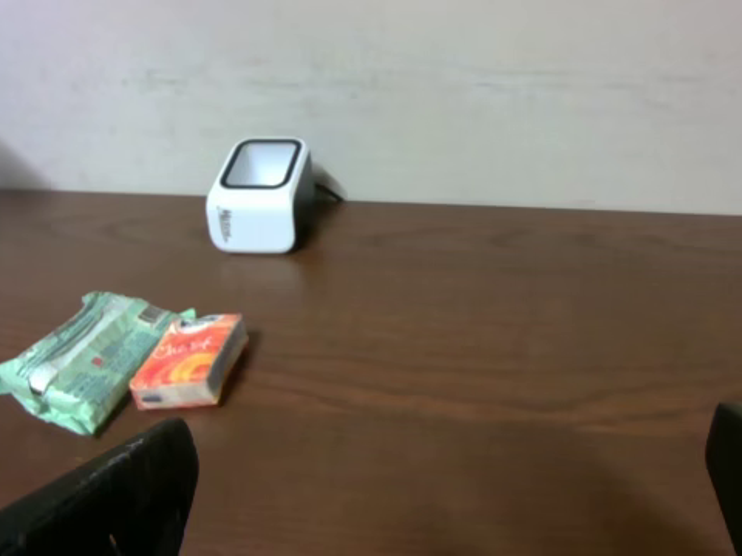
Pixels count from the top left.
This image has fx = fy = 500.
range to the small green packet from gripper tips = 31.9 cm
